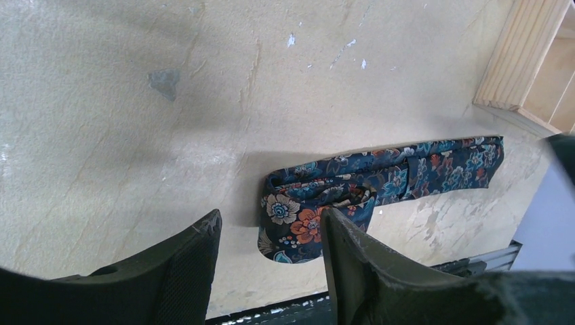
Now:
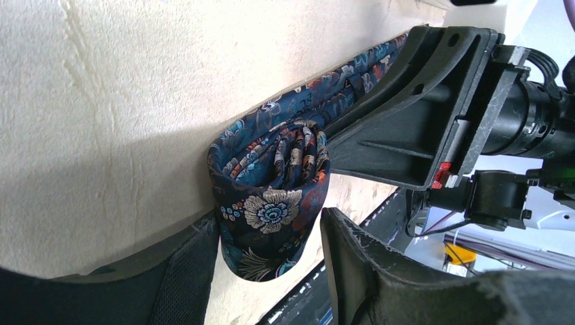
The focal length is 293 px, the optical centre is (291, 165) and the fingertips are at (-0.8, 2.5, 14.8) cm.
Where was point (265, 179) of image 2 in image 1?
[309, 197]
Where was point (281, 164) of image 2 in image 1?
[326, 195]
